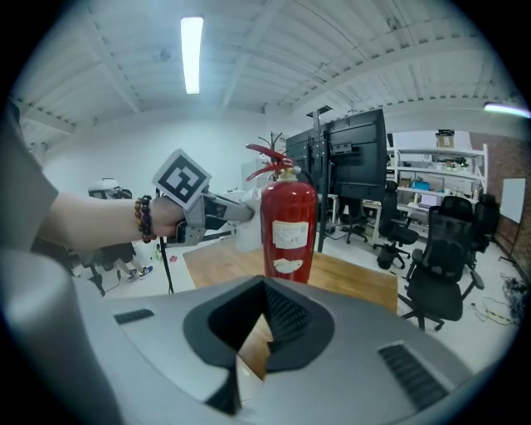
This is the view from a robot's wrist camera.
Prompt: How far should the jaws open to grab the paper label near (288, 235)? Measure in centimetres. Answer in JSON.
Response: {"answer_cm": 7.1}

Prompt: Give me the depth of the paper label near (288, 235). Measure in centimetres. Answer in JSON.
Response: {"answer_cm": 24.4}

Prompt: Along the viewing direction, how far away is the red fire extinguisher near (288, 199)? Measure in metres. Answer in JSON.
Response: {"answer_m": 0.229}

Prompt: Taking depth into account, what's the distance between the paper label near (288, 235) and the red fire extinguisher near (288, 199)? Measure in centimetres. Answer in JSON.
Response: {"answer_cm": 7.1}

